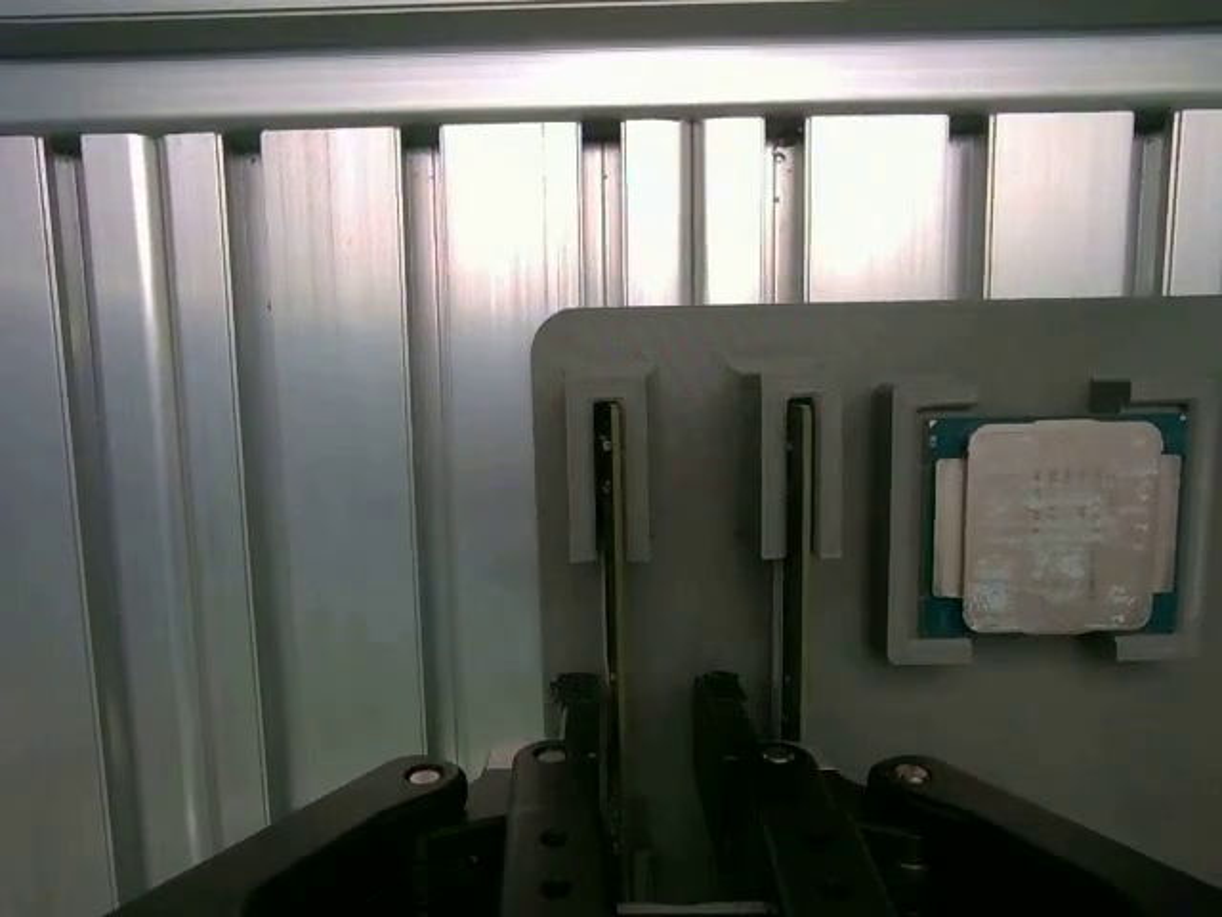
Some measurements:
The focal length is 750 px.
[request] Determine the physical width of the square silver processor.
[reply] The real-world width of the square silver processor is close to 1.5 inches.
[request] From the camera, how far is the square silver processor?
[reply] The photo places the square silver processor at a depth of 5.7 inches.
